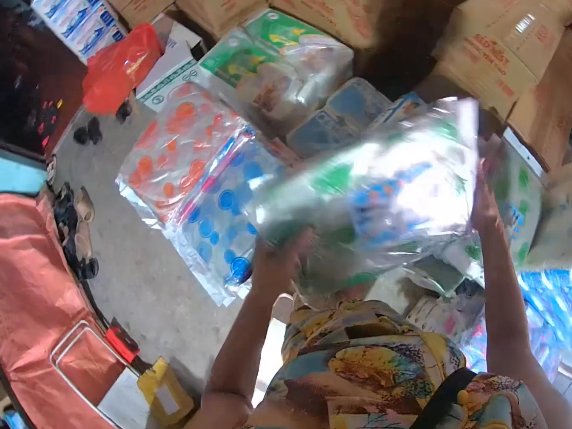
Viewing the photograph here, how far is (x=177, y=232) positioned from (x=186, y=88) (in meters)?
0.348

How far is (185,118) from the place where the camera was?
1.751 feet

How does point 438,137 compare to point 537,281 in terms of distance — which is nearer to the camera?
point 438,137

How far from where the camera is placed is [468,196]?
0.309 meters

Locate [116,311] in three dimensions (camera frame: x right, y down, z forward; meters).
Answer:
(-1.133, 0.607, 1.352)

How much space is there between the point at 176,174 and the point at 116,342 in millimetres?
1375

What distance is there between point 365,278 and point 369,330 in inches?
3.03

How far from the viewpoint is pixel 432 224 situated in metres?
0.315

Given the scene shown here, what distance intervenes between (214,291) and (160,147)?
340 mm

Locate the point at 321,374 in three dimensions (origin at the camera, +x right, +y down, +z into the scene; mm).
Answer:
(30, 159, 223)

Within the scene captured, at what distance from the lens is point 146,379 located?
1.161 meters

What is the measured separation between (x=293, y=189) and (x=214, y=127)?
345 millimetres

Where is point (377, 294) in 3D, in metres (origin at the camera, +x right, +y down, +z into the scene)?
(0.442, 0.397, 1.188)

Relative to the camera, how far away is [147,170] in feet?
1.787

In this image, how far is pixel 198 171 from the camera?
535 mm

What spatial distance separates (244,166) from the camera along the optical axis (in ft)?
1.859

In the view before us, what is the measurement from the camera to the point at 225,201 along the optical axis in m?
0.562

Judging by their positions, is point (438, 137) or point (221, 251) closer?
point (438, 137)

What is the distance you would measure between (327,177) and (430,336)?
0.217m

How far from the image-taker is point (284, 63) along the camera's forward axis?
0.812 metres
